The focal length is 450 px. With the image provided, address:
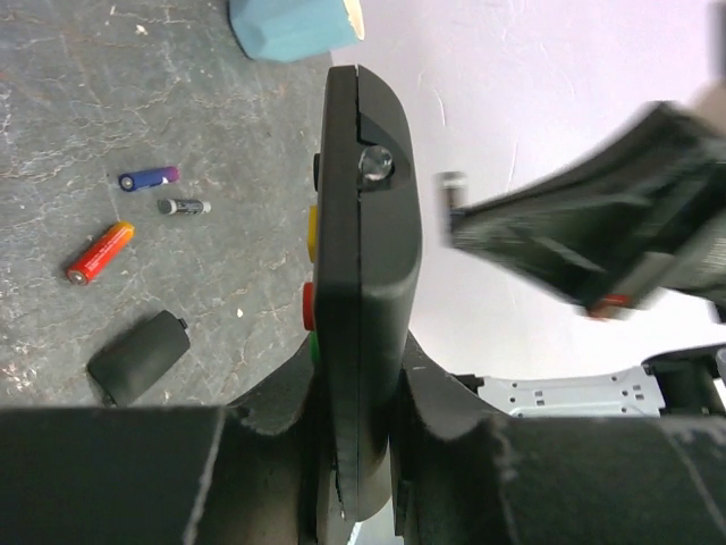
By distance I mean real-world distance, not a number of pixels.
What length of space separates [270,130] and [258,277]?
17.1 centimetres

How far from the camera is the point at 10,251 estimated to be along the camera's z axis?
7.17 inches

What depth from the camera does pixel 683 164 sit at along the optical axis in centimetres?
19.2

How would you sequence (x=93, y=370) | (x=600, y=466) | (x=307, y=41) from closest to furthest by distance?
(x=600, y=466), (x=93, y=370), (x=307, y=41)

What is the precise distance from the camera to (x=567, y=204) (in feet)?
0.707

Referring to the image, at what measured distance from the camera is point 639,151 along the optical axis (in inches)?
8.33

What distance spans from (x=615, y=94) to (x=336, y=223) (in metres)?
0.811

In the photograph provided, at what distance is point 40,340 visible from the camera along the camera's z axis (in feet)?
0.614

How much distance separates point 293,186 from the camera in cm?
49.0

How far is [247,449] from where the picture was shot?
0.126 feet

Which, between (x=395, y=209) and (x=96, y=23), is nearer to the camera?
(x=395, y=209)

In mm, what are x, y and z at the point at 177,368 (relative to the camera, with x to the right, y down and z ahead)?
(-115, 57, 265)

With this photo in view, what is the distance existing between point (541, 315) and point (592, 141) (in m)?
0.306

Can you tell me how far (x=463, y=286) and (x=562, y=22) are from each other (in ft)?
1.514

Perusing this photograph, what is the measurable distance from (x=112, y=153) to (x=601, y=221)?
26.2 cm

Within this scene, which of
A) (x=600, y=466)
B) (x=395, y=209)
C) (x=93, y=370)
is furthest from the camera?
(x=93, y=370)

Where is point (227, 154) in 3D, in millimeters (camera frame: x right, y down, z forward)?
(-117, -97, 365)

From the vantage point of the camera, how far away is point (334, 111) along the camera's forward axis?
72 mm

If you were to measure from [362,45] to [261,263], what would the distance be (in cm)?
55.0

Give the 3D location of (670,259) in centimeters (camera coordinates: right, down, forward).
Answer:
(14.3, -0.7, 20.9)

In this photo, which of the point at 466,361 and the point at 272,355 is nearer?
the point at 272,355

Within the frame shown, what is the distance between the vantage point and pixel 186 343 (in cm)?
25.7
